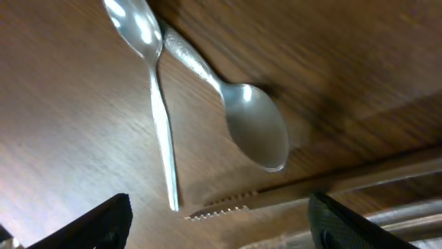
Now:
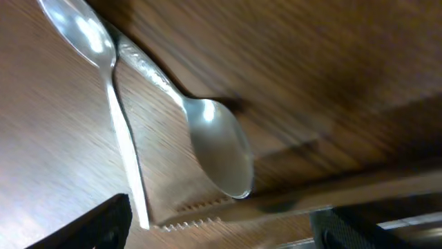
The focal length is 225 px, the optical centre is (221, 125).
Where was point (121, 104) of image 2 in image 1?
[162, 91]
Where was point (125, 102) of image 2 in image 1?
[165, 89]
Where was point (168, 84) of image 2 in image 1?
[208, 71]
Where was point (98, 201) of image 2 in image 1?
[126, 186]
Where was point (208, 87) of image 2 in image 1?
[245, 74]
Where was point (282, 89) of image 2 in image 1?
[314, 75]
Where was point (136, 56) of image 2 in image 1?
[180, 46]
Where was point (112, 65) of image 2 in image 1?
[157, 54]
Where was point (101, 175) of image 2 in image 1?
[135, 159]
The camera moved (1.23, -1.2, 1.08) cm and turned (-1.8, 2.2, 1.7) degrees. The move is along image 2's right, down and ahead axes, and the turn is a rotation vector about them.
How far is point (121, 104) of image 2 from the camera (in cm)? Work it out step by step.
Match in image 1: (162, 91)
Lens distortion: small
Without the rotation = (162, 91) rotated by (1.8, -2.2, -1.7) degrees = (151, 85)
Parallax in x = 151 - 121 = 30 px
Pixels from centre = 151 - 221 = -70 px
Depth = (focal length × move right - pixels from centre × move ahead) / parallax = (225 × 1.23 - (-70) × 1.08) / 30 = (276.75 - (-75.6)) / 30 = 352.35 / 30 = 11.7 cm
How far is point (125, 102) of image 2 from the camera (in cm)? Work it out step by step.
Match in image 1: (165, 89)
Lens distortion: small
Without the rotation = (165, 89) rotated by (1.8, -2.2, -1.7) degrees = (154, 83)
Parallax in x = 154 - 125 = 29 px
Pixels from centre = 154 - 221 = -67 px
Depth = (focal length × move right - pixels from centre × move ahead) / parallax = (225 × 1.23 - (-67) × 1.08) / 29 = (276.75 - (-72.36)) / 29 = 349.11 / 29 = 12.0 cm
